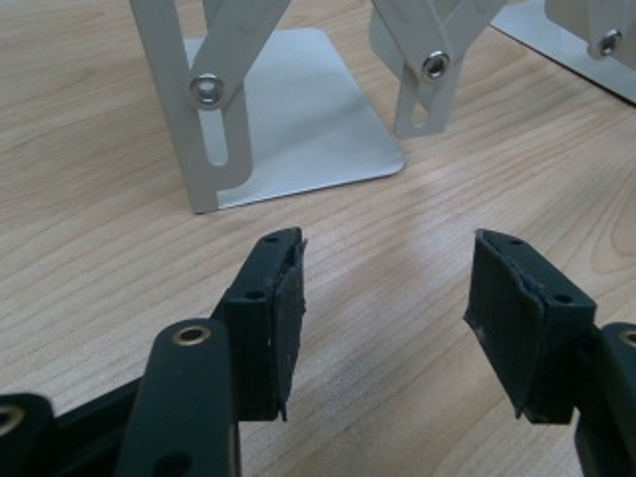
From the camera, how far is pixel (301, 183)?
Approximately 0.173 metres.

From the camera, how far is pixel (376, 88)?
Approximately 0.220 metres.

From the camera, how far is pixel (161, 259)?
Approximately 0.149 metres.

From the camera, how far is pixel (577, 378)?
Approximately 0.068 metres.

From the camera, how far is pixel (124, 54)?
Approximately 0.234 metres.

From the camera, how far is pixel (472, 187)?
Approximately 0.173 metres.

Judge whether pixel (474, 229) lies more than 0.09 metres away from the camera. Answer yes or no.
Yes.

